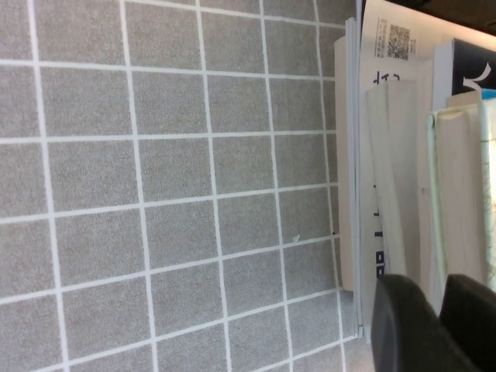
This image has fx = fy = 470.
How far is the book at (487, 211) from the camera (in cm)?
23.8
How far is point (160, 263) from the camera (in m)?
0.284
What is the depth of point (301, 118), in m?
0.344
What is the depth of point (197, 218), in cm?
29.8
